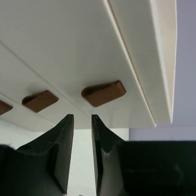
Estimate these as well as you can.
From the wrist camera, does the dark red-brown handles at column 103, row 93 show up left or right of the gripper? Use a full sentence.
The dark red-brown handles at column 103, row 93 is positioned to the gripper's right.
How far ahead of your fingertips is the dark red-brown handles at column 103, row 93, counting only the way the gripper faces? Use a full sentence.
The fingertips would draw even with the dark red-brown handles at column 103, row 93 after a forward move of 0.4 inches.
